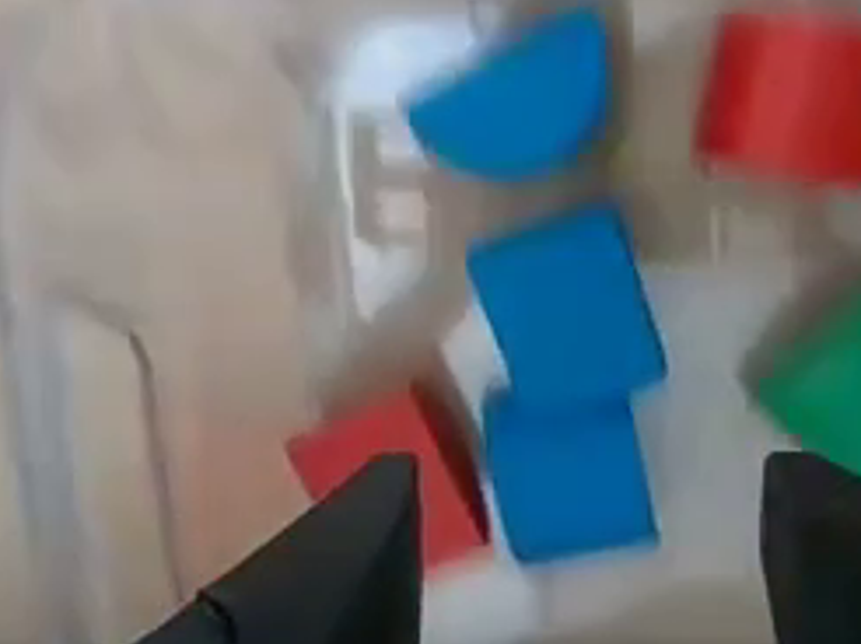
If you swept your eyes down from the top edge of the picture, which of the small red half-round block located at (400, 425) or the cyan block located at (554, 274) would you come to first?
the cyan block
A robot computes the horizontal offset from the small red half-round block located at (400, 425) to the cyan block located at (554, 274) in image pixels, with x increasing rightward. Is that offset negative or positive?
positive
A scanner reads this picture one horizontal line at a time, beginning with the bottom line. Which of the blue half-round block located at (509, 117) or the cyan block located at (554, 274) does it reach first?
the cyan block
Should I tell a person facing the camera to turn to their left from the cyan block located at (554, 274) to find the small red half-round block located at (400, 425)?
no
